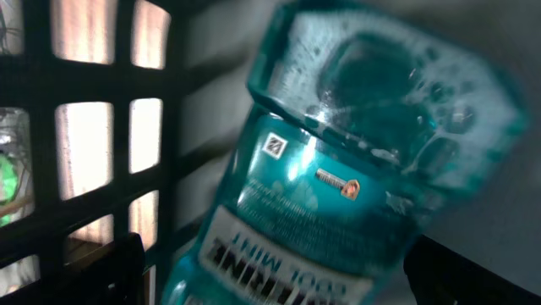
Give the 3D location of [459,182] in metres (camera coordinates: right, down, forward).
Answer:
(0.054, 0.009, 0.079)

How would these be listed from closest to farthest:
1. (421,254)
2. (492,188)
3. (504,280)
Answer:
1. (504,280)
2. (421,254)
3. (492,188)

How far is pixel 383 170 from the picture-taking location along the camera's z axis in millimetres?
79

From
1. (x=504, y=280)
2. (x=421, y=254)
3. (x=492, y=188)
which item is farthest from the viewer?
(x=492, y=188)

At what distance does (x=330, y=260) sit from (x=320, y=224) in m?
0.012

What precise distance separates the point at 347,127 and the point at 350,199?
0.84 inches

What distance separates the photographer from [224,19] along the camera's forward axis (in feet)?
0.373

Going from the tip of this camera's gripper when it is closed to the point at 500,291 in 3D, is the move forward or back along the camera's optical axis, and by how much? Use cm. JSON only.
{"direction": "back", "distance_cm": 3.7}

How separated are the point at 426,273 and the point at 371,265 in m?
0.016

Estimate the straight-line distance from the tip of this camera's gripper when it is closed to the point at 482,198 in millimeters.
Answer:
87

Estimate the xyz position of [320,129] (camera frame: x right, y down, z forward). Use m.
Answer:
(0.014, -0.007, 0.080)

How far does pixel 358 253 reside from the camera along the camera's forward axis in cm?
8.5

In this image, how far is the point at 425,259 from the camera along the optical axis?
0.272 feet

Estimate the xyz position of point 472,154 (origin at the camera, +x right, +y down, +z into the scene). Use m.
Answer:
(0.056, 0.000, 0.077)

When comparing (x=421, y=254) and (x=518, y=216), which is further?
(x=518, y=216)

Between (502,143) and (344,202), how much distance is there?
0.047 metres

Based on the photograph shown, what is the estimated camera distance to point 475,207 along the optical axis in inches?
4.34

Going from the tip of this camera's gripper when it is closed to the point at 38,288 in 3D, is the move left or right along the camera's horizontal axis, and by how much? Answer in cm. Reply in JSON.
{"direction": "left", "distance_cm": 5.0}

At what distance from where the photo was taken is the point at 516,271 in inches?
4.49

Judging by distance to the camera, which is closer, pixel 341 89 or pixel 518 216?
pixel 341 89

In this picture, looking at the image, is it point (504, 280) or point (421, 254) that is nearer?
point (504, 280)

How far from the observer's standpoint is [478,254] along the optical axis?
11.5 cm

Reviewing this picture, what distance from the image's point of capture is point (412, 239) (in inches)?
3.35

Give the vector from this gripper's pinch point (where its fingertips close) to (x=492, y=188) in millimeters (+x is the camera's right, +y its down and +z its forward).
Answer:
(88, -20, 12)

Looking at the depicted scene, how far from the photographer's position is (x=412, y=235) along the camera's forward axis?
0.277ft

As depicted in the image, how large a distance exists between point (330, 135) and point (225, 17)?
0.071 meters
